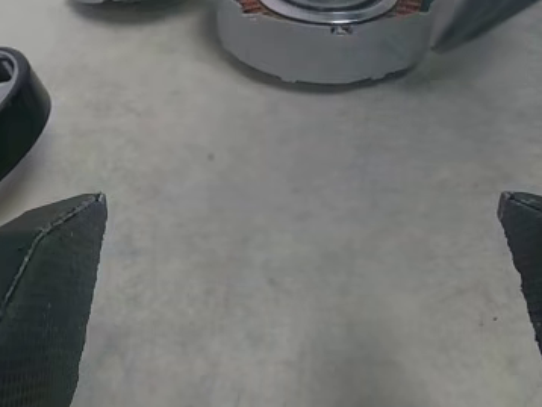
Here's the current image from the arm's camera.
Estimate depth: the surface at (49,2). 273 mm.
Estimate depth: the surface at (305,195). 183 mm.
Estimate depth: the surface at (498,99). 220 mm.
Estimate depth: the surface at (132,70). 232 mm.
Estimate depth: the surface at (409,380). 140 mm.
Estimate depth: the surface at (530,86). 226 mm.
